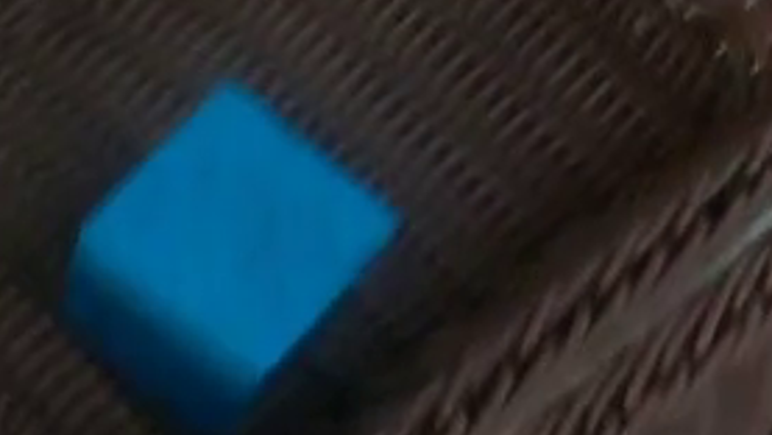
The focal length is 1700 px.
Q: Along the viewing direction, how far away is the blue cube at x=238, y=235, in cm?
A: 35.5 centimetres
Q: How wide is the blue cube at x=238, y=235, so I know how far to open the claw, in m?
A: 0.067 metres
